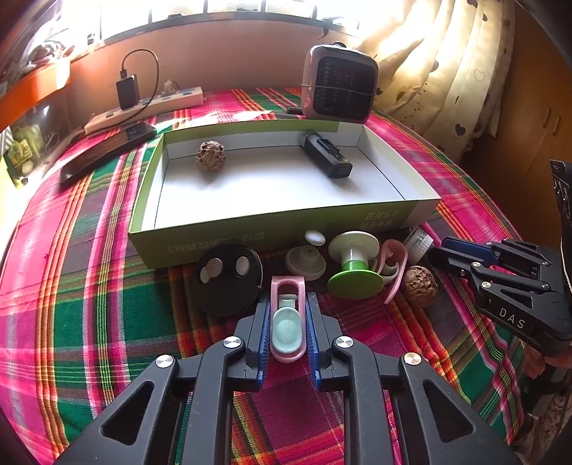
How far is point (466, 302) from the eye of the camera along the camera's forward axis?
137 millimetres

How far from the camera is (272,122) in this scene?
0.22 meters

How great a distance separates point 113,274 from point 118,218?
0.192ft

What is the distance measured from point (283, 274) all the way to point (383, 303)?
68 millimetres

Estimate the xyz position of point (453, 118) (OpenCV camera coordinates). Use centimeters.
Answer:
(63.8, -44.5, 59.0)

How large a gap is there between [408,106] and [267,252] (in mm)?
777

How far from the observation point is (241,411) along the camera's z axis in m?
0.08

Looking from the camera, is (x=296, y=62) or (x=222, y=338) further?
(x=296, y=62)

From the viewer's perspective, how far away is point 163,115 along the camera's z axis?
0.32 m

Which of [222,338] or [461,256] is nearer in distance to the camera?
[222,338]

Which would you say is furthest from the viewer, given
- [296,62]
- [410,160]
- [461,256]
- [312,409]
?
[296,62]

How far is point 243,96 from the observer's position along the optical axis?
1.343 feet

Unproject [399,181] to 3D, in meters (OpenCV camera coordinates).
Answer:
(0.121, -0.056, 0.213)

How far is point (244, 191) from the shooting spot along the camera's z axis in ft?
0.61

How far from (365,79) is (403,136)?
0.15m

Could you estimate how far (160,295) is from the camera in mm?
120

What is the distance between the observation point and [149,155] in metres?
0.22

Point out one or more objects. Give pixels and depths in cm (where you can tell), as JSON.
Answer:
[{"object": "shallow green-and-white cardboard box", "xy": [214, 236], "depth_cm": 11.9}, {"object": "tabletop", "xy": [87, 285]}, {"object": "pale mint inner tongue", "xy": [287, 319], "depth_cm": 9.8}]
